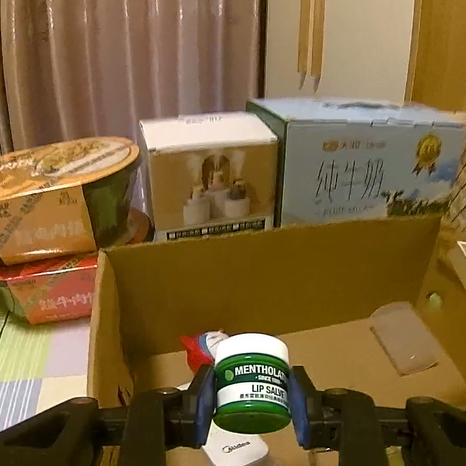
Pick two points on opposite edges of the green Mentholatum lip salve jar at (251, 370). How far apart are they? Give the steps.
Actual size ≈ 3.8 cm
Endpoints: (251, 434), (252, 333)
Size in pixels = √((252 - 251)² + (434 - 333)²) = 101 px
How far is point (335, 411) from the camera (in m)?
0.10
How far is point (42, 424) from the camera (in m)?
0.08
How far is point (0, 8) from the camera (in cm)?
81.7
